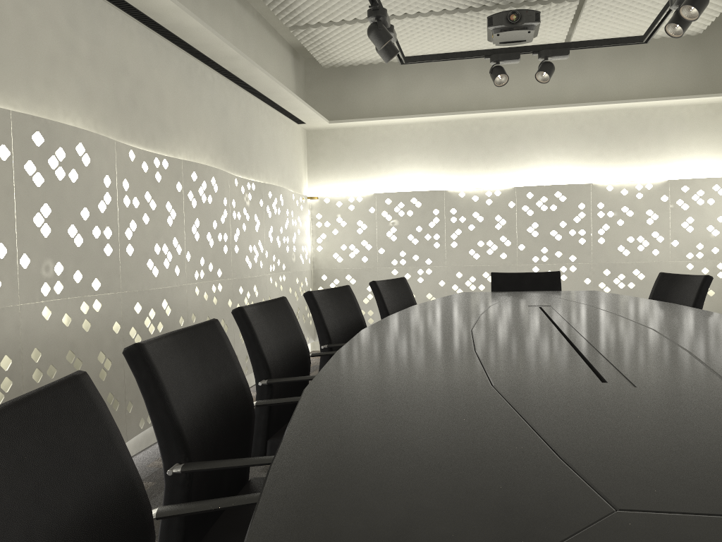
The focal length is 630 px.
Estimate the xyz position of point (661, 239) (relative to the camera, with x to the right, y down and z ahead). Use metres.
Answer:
(2.47, -0.26, 5.15)

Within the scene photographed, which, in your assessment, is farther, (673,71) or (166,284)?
(673,71)

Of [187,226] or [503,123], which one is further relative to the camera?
[503,123]

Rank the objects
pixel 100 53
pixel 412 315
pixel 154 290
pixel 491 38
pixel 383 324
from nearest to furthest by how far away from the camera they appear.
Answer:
pixel 383 324, pixel 412 315, pixel 100 53, pixel 154 290, pixel 491 38

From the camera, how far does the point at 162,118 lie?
3.19 m

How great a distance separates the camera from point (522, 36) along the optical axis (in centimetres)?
403

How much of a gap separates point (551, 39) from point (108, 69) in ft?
11.3

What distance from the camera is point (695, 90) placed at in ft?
16.6

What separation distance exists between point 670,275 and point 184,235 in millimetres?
2510

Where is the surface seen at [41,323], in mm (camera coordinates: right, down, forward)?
(-1138, 187, 2230)

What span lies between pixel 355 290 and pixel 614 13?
2918 millimetres

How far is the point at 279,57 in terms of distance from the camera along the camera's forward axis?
5.02 m

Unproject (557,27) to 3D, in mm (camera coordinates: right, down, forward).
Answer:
(1423, -1765, 4530)

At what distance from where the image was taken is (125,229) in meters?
2.73

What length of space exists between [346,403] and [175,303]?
2278mm

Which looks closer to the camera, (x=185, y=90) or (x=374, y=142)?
(x=185, y=90)

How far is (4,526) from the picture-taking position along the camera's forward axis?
0.58 m

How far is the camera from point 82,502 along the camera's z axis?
0.73 meters

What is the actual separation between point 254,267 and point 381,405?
3.26 m

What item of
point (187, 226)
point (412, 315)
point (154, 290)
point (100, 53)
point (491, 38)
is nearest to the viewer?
point (412, 315)

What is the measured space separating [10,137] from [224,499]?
1.72 meters

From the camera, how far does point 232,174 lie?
3.92 m

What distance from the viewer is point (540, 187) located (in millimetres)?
5169
